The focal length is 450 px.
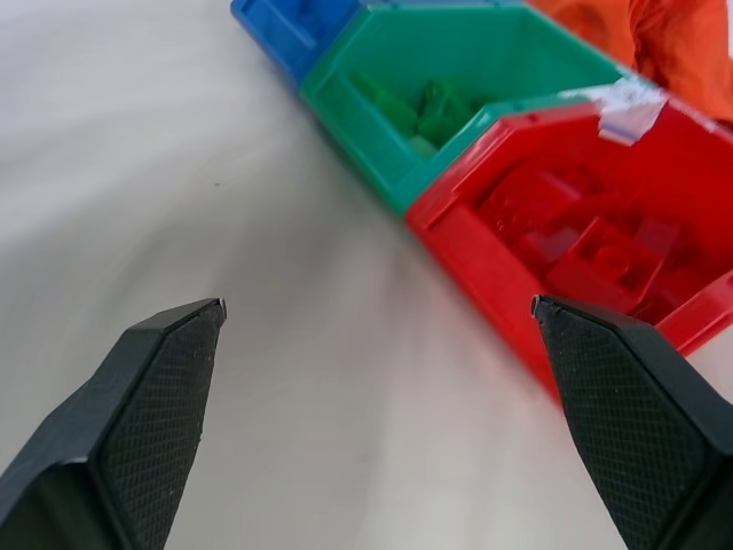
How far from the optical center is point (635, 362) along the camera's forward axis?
0.068m

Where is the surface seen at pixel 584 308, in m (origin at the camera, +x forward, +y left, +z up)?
(0.088, -0.044, -0.007)

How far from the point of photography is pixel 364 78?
0.282 meters

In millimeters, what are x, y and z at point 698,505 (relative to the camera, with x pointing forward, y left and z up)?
(58, -44, -30)

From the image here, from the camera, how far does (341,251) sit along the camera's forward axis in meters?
0.242

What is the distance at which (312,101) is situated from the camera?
28.6 centimetres

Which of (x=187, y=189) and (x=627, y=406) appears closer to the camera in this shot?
(x=627, y=406)

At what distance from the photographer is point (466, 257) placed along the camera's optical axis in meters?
0.211

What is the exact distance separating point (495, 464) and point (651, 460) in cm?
12.5

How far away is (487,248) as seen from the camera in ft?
0.676

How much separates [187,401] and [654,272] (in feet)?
0.667

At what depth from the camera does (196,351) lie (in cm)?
8.5

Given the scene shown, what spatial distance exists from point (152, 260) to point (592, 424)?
0.199 meters

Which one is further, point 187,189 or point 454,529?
point 187,189

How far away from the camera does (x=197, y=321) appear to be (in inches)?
3.40

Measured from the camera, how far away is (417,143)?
26.3cm

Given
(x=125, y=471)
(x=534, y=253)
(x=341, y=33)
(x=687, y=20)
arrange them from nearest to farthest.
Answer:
1. (x=125, y=471)
2. (x=534, y=253)
3. (x=341, y=33)
4. (x=687, y=20)

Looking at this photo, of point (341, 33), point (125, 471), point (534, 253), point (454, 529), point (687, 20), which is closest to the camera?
point (125, 471)

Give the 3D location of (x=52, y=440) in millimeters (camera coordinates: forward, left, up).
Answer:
(56, 39, -21)

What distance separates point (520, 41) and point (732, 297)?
0.258 meters

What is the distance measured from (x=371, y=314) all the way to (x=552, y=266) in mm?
87

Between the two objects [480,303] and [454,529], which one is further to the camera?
[480,303]

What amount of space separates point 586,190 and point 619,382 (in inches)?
8.18
